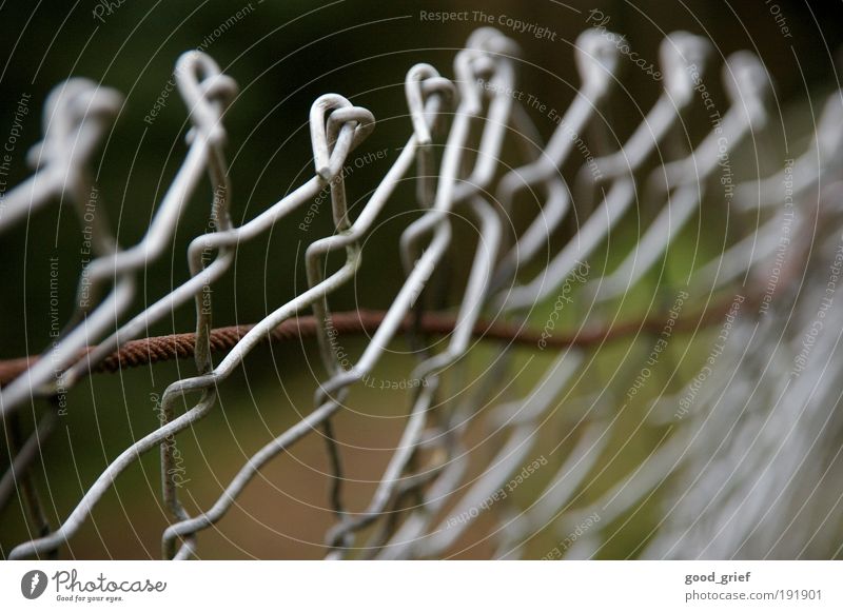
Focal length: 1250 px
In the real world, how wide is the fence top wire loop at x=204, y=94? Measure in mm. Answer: 14 millimeters
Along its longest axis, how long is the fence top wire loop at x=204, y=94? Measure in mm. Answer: 24 millimeters
